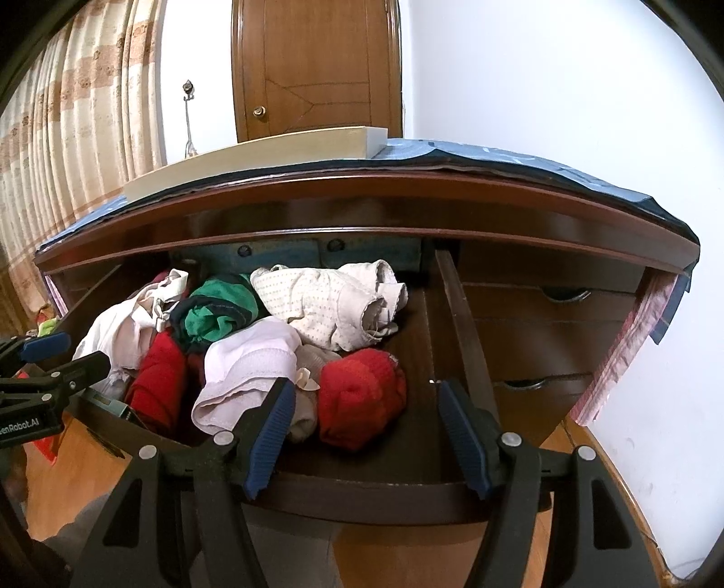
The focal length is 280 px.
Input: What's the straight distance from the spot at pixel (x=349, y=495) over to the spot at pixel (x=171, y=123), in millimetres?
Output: roughly 1532 millimetres
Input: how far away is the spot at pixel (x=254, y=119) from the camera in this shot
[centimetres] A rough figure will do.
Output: Depth: 99 centimetres.
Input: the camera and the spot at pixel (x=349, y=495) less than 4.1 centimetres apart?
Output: No
